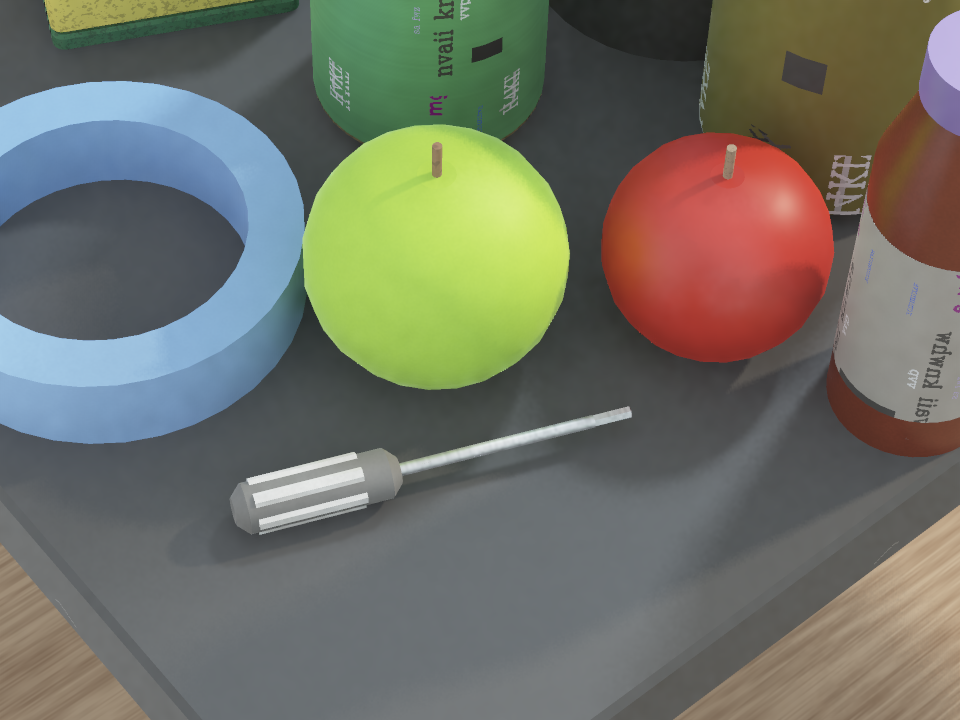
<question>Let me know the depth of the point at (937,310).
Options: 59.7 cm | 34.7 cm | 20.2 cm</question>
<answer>59.7 cm</answer>
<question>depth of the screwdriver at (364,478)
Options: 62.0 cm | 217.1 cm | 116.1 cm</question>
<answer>62.0 cm</answer>
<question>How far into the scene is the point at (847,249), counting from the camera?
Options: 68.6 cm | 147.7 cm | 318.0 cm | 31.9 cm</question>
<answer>68.6 cm</answer>
